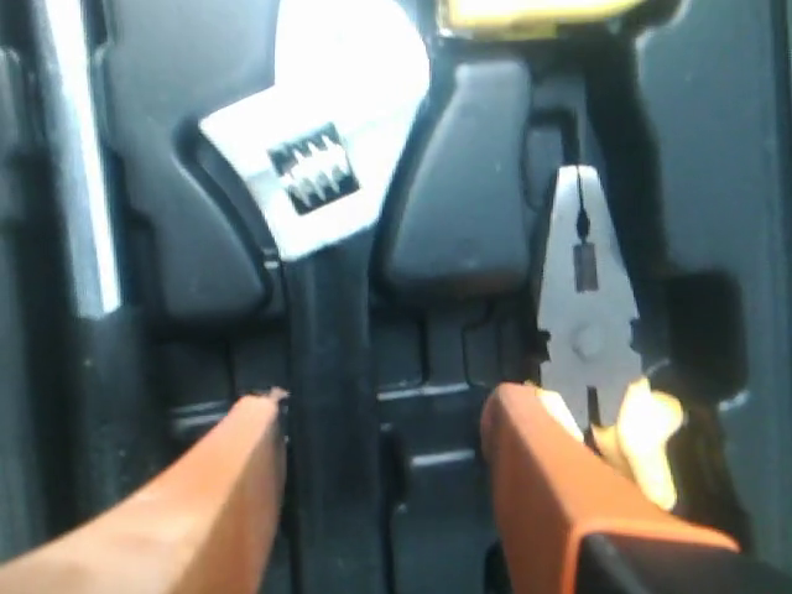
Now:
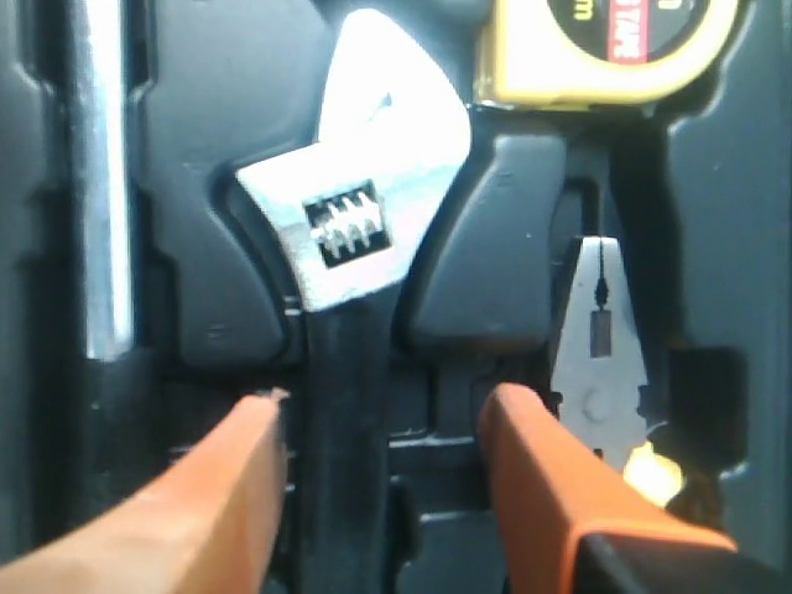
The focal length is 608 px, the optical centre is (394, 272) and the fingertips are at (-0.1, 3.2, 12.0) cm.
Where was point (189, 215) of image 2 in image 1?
[160, 172]
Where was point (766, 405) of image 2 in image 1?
[763, 329]
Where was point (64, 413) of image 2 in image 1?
[62, 373]
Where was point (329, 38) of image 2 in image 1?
out of view
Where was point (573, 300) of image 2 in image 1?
[553, 234]
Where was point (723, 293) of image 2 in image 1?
[706, 214]
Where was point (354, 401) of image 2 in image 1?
[337, 349]
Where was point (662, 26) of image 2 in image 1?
out of view
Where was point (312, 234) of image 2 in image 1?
[280, 182]
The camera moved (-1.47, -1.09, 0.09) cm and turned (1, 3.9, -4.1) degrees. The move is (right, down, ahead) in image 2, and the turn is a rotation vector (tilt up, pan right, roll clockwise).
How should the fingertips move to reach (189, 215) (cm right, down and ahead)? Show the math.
In image 1: (160, 172)
Lens distortion: small
Without the rotation = (160, 172) rotated by (-1, -3.9, 4.1) degrees = (120, 162)
Parallax in x = 120 − 189 = -69 px
Pixels from centre = 120 − 394 = -274 px
Depth = (focal length × move right − pixels from centre × move ahead) / parallax = (608 × (-1.47) − (-274) × 0.09) / (-69) = (-893.76 − (-24.66)) / (-69) = -869.1 / (-69) = 12.6 cm
Right of the camera = (x − centre x) × depth / focal length = (189 − 394) × 12.6 / 608 = -4.2 cm
Down from the camera = (y − centre y) × depth / focal length = (215 − 272) × 12.6 / 608 = -1.2 cm
Offset = (right, down, depth) − fingertips = (-4.2, -1.2, 12.6) − (-0.1, 3.2, 12.0) = (-4.1, -4.4, 0.6) cm
Between the fingers? no
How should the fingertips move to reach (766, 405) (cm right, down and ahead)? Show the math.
In image 1: (763, 329)
Lens distortion: small
Without the rotation = (763, 329) rotated by (-1, -3.9, 4.1) degrees = (704, 361)
Parallax in x = 704 − 766 = -62 px
Pixels from centre = 704 − 394 = 310 px
Depth = (focal length × move right − pixels from centre × move ahead) / parallax = (608 × (-1.47) − 310 × 0.09) / (-62) = (-893.76 − 27.9) / (-62) = -921.66 / (-62) = 14.9 cm
Right of the camera = (x − centre x) × depth / focal length = (766 − 394) × 14.9 / 608 = 9.1 cm
Down from the camera = (y − centre y) × depth / focal length = (405 − 272) × 14.9 / 608 = 3.3 cm
Offset = (right, down, depth) − fingertips = (9.1, 3.3, 14.9) − (-0.1, 3.2, 12.0) = (9.2, 0.1, 2.9) cm
Between the fingers? no
